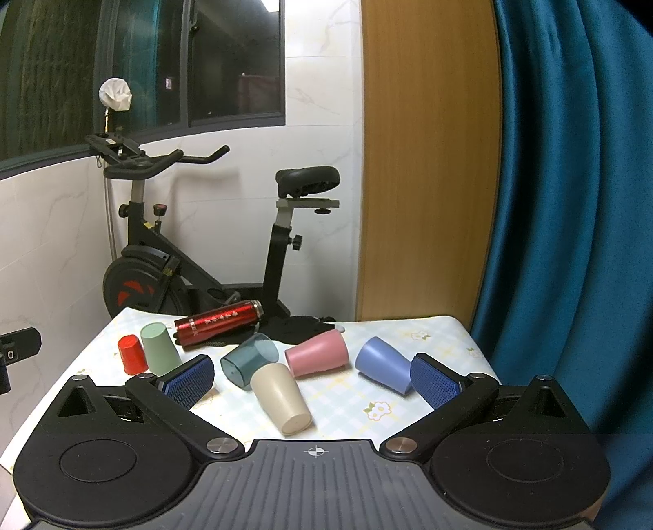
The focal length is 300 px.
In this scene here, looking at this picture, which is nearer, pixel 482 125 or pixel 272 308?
pixel 482 125

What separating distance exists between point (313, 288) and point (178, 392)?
4.132ft

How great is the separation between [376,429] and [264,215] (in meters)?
0.988

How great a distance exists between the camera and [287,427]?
0.395 metres

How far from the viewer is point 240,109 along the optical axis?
111.2 centimetres

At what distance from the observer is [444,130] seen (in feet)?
1.721

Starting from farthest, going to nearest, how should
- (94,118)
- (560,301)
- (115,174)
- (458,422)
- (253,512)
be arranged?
(94,118), (115,174), (560,301), (458,422), (253,512)

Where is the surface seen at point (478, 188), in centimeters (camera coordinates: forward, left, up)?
(57.5, -34.3, 20.8)

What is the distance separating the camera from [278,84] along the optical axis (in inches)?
41.53

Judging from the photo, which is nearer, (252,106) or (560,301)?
(560,301)

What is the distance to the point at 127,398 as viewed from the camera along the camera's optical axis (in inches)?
2.94

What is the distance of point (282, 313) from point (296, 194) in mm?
447

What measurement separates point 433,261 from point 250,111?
990 millimetres

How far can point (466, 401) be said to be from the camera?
7.3 cm

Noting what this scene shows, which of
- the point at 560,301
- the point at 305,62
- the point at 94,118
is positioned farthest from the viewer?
the point at 94,118

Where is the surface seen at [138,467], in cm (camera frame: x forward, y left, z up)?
(4.2, 3.5, -3.5)

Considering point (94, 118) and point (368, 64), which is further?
point (94, 118)

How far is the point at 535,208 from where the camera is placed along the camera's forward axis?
0.503 metres

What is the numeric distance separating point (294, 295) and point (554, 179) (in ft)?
3.696

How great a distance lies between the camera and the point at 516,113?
1.552ft

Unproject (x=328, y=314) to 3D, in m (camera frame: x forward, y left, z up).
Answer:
(1.413, -0.036, -0.143)

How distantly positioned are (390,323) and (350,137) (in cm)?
76.0

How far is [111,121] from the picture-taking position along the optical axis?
3.432ft
